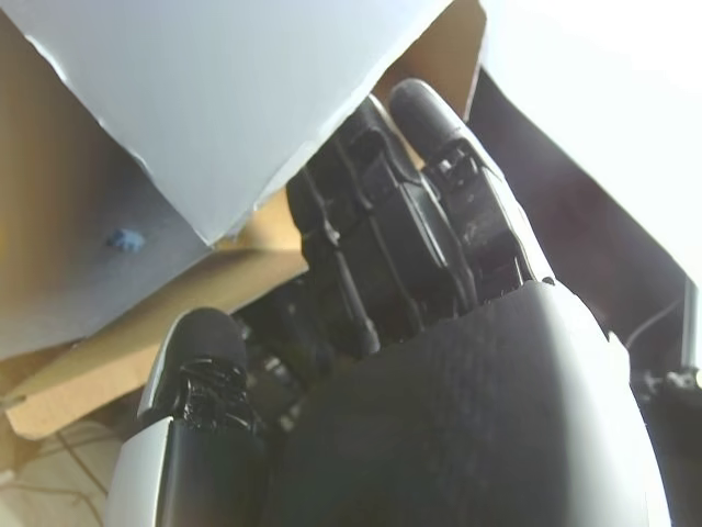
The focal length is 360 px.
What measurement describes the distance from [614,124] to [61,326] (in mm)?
624

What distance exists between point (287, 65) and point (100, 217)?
0.29 meters

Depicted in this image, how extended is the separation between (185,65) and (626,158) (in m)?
0.42

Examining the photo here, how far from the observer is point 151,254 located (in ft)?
1.36

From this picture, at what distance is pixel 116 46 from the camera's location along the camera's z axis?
0.418 ft

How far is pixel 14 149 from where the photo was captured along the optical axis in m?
0.21

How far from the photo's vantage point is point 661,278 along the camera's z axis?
43.6cm

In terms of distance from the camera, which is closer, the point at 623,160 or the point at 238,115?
the point at 238,115

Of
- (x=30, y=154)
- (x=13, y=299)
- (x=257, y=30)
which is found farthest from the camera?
(x=13, y=299)

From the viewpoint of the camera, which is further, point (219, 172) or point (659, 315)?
point (659, 315)

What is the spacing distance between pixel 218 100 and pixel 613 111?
0.39 metres

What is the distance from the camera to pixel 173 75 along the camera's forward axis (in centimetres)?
12.4

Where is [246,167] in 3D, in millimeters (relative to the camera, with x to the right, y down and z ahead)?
(-44, -38, 122)

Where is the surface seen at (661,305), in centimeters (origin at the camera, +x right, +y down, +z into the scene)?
(35.1, 3.1, 43.8)

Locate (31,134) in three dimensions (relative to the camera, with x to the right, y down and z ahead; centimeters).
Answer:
(-21.0, -8.9, 21.4)

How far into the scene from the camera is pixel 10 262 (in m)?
0.28

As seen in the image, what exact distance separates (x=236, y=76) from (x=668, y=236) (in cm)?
47.1

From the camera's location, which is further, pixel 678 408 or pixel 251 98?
pixel 678 408

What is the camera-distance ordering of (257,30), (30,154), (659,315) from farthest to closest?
(659,315), (30,154), (257,30)

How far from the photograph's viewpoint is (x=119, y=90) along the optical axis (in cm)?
12.8

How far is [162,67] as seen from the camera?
0.12 metres

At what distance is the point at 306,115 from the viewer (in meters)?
0.12

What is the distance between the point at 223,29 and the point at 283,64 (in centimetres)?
2.6
